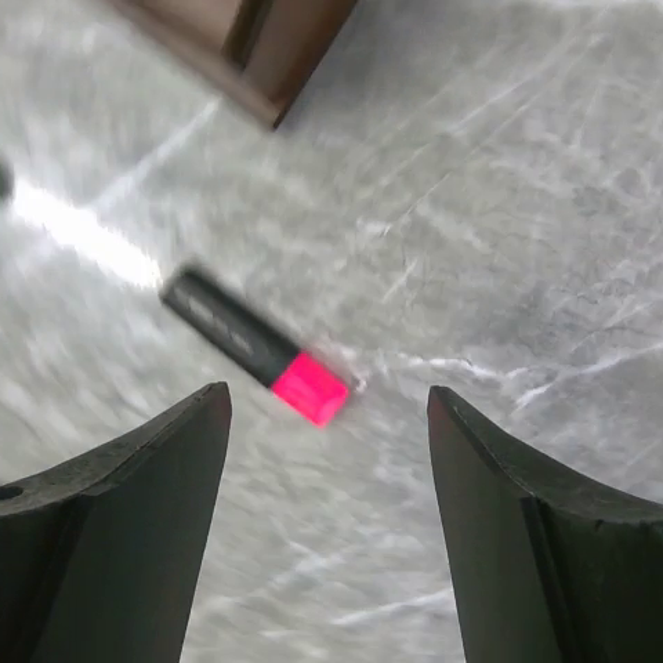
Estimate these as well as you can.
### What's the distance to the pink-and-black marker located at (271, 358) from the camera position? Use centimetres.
The pink-and-black marker located at (271, 358) sits about 27.2 centimetres away.

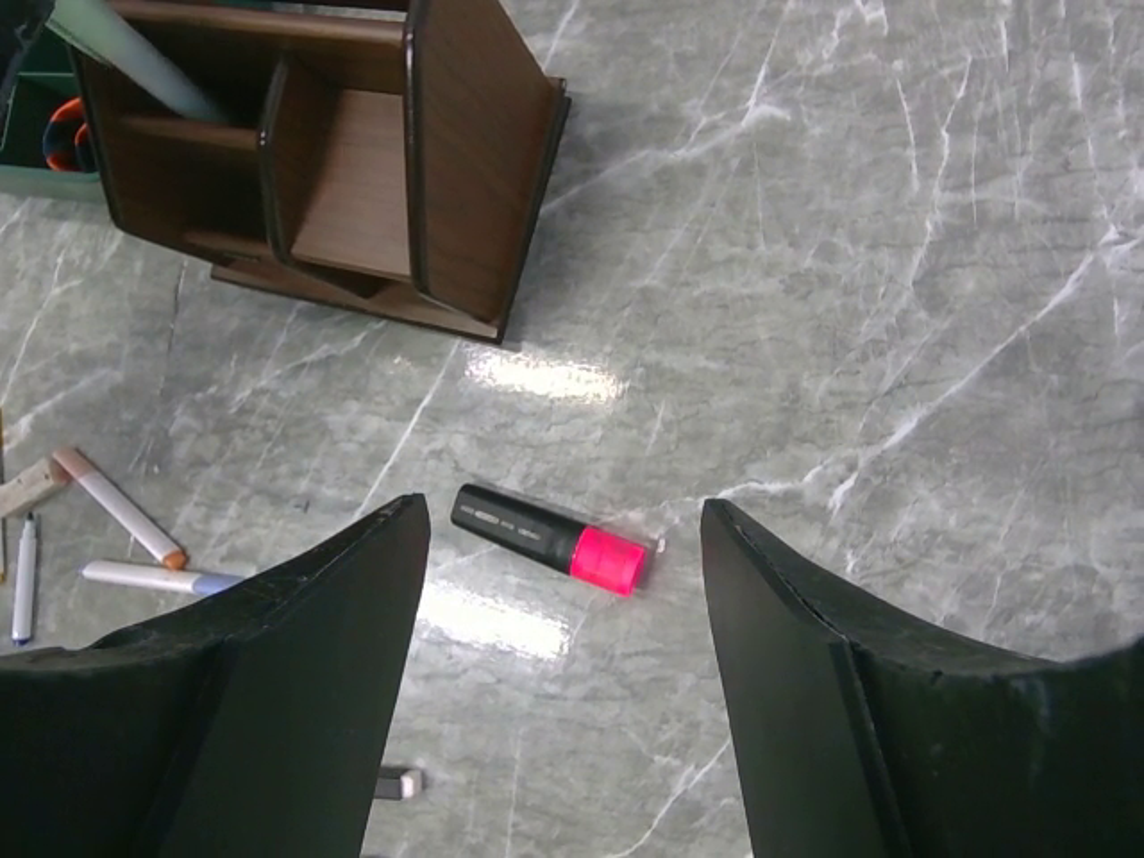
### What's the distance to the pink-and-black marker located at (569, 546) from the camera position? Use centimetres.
The pink-and-black marker located at (569, 546) sits about 35.5 centimetres away.

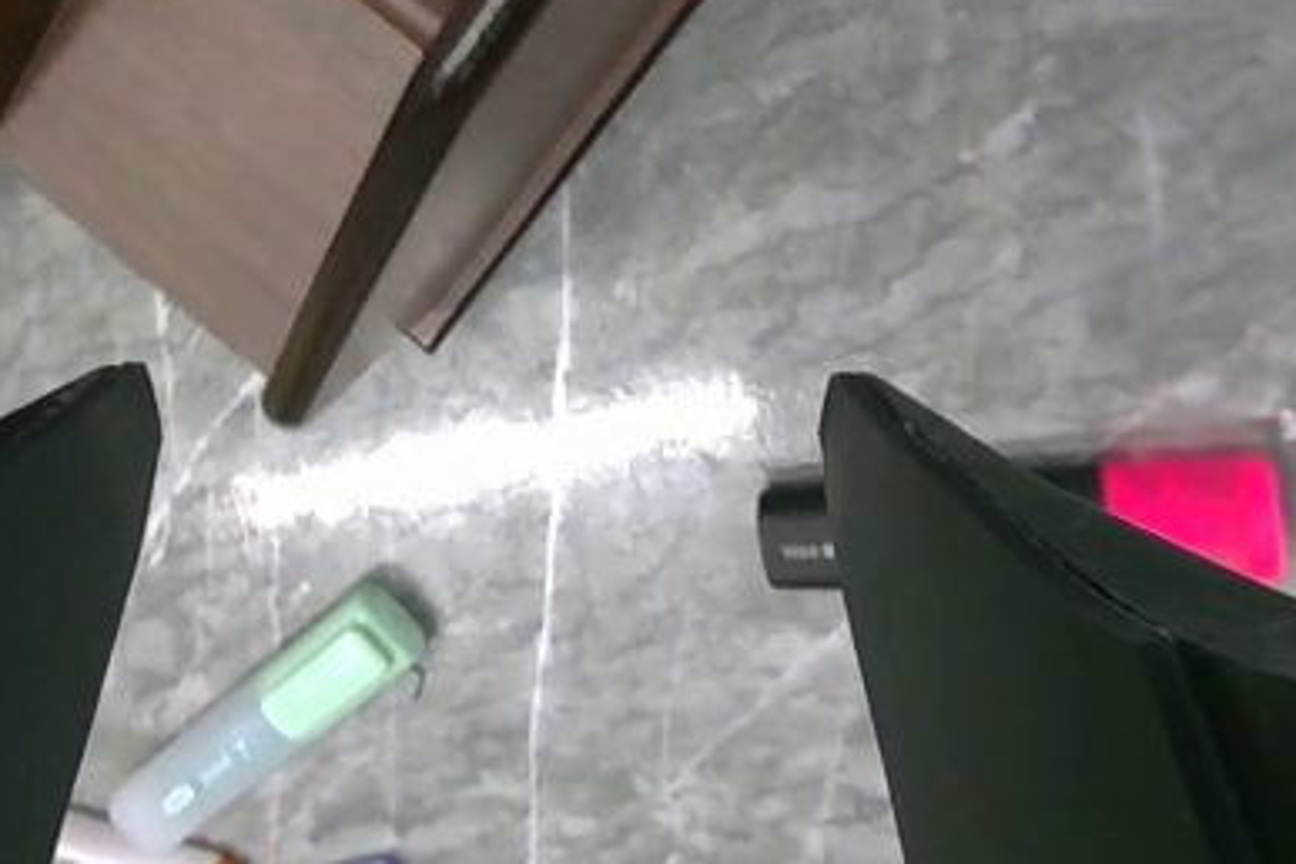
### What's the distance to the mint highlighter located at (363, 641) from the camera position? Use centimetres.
The mint highlighter located at (363, 641) sits about 32.9 centimetres away.

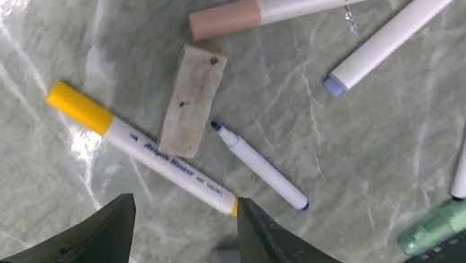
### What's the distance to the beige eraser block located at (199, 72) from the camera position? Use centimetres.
The beige eraser block located at (199, 72) sits about 16.4 centimetres away.

